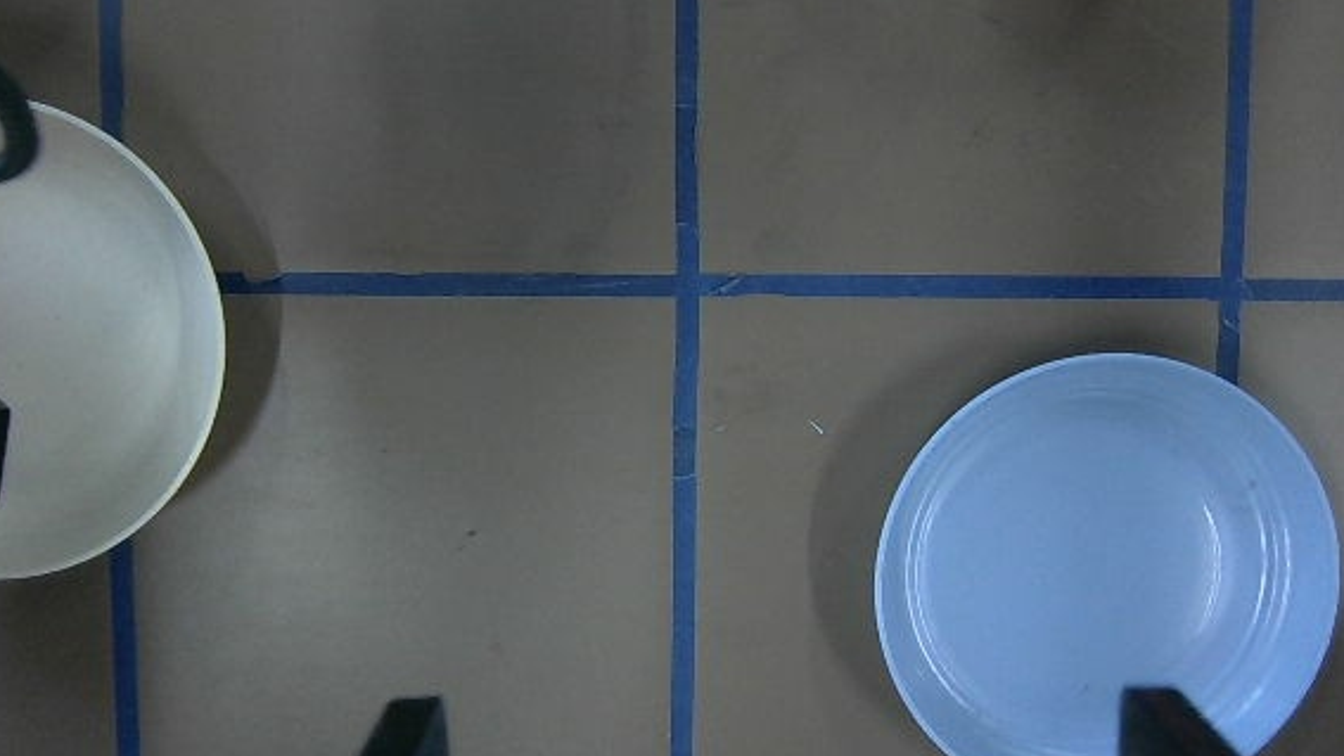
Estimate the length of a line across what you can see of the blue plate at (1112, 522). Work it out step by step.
True span ≈ 19.8 cm
Opposite edges: (886, 661), (1323, 491)
Span in the image = √((1323 − 886)² + (661 − 491)²) = 469 px
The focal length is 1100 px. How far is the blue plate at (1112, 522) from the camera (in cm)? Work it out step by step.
Depth = focal length × true span ÷ span in the image = 1100 × 19.8 ÷ 469 = 46.4 cm
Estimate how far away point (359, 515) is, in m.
0.483
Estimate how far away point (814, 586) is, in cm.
49.0
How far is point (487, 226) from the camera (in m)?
0.475
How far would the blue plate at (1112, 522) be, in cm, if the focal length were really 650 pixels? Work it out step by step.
Depth = focal length × true span ÷ span in the image = 650 × 19.8 ÷ 469 = 27.4 cm
